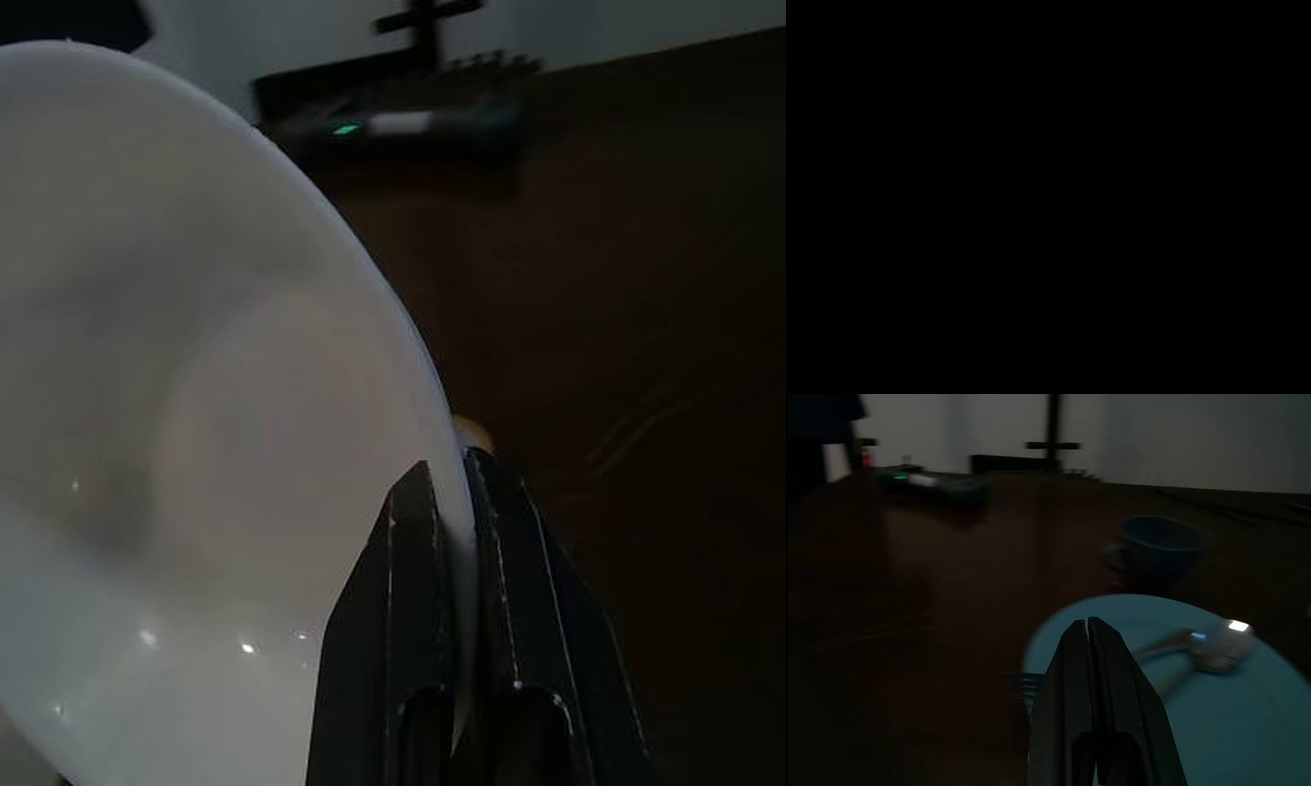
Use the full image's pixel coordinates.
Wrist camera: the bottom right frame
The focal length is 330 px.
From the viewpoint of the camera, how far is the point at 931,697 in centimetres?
23.7

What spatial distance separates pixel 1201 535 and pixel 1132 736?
1.119 feet

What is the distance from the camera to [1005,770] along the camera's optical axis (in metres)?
0.198

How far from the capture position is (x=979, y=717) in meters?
0.226

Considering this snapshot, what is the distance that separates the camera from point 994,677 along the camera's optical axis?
0.255 meters

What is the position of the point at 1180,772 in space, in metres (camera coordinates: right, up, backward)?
(0.025, -0.035, -0.064)

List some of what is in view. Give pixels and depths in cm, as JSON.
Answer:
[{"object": "spoon", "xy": [1213, 643], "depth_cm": 28.2}, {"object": "blue plate", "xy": [1246, 697], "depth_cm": 25.1}]

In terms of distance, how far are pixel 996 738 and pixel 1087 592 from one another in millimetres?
190

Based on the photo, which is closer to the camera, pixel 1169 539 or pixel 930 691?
pixel 930 691

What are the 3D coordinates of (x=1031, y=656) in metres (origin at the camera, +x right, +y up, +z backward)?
(-0.013, -0.053, -0.255)

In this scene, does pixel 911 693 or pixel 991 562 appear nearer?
pixel 911 693

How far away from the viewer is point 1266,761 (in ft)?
0.681

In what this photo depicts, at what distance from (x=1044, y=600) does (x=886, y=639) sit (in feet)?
0.491

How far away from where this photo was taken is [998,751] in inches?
8.14

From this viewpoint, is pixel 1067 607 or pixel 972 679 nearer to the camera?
pixel 972 679

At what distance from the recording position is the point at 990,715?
0.748 feet

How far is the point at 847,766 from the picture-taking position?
19.4 cm

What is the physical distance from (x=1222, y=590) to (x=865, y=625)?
37.5cm
